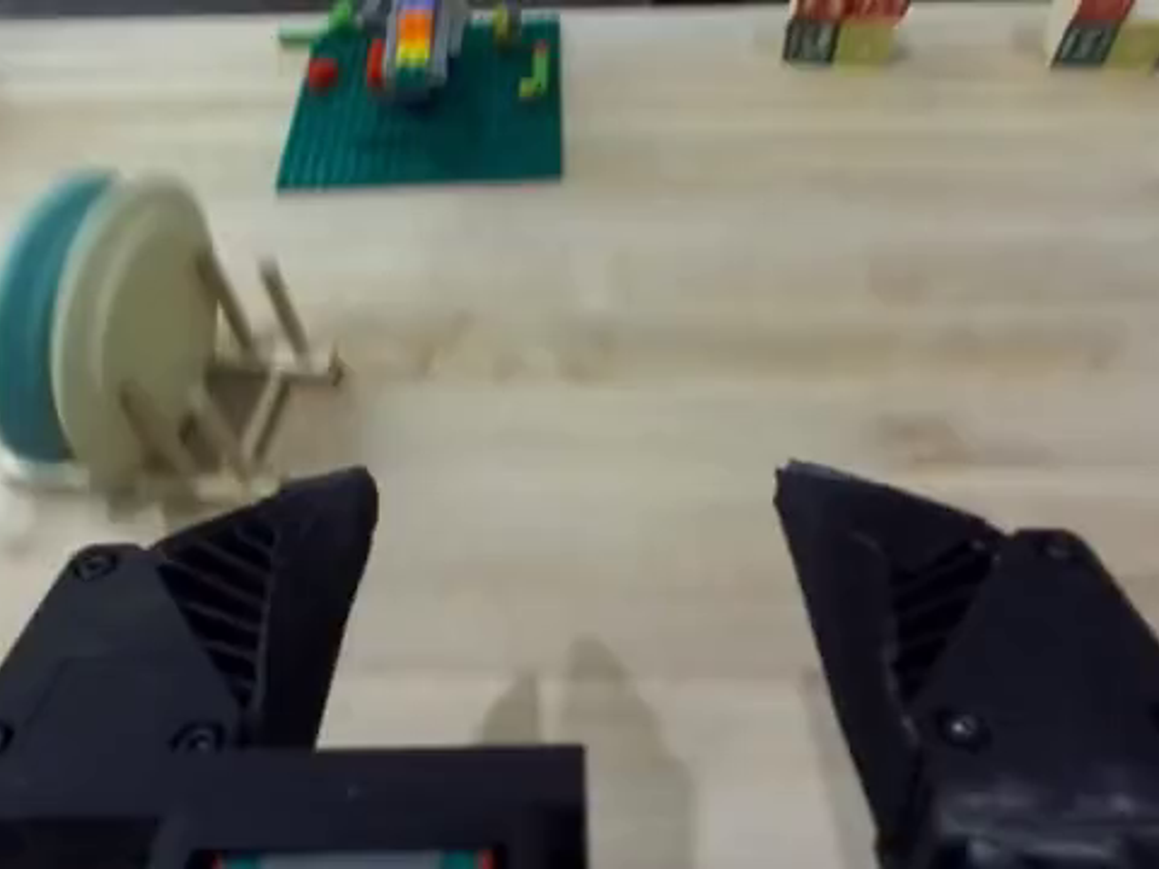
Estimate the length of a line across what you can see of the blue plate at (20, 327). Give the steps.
Real size ~ 9.9 cm
Edge pixels: (18, 455), (61, 183)
Apparent size = sqrt((61 - 18)**2 + (455 - 183)**2) = 275 px
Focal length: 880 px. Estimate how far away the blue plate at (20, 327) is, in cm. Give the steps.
Depth = focal length * real size / apparent size = 880 * 9.9 / 275 = 31.7 cm
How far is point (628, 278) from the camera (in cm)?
44.6
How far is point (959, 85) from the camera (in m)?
0.53
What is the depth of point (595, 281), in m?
0.45
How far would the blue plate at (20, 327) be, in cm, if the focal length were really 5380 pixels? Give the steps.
Depth = focal length * real size / apparent size = 5380 * 9.9 / 275 = 193.7 cm
